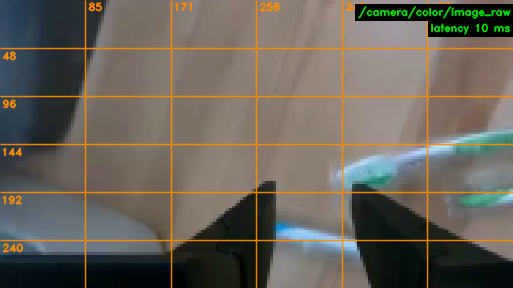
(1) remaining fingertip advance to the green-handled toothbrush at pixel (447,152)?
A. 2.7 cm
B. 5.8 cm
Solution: B
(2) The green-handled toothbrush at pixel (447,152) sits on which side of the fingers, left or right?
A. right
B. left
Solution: A
